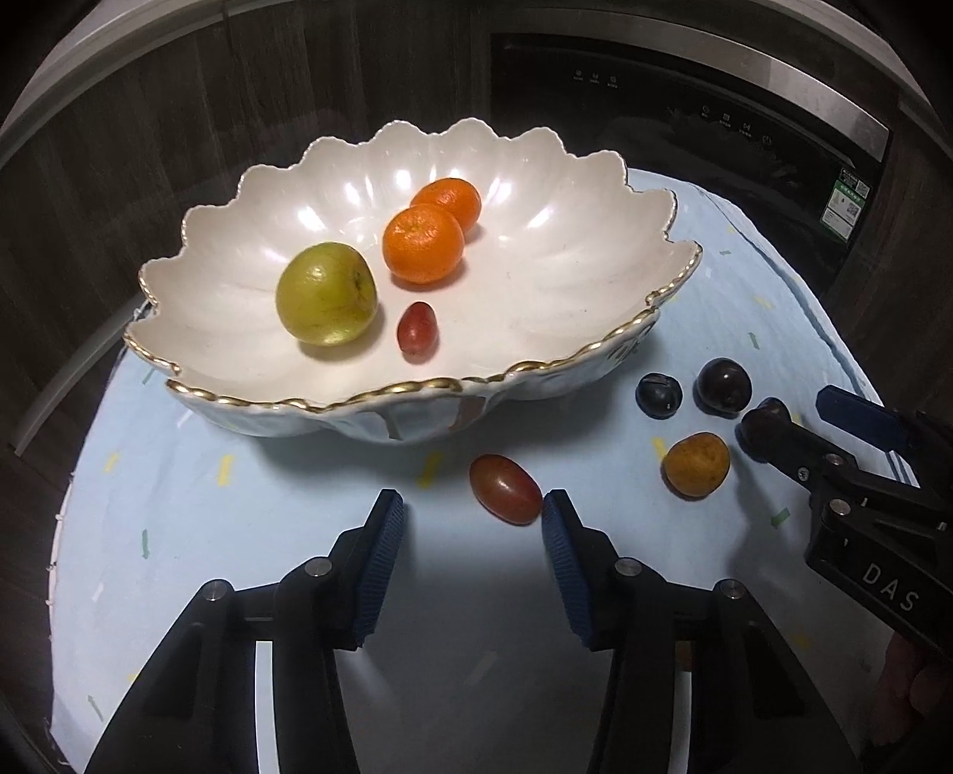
Question: Is it wrong to say the blueberry near column 656, row 393 isn't to the left of the small red tomato near column 418, row 323?
Answer: No.

Question: If a sideways scanning beam hits the small red tomato near column 418, row 323 after the blueberry near column 656, row 393, is it travelling toward the left or right?
Answer: Left.

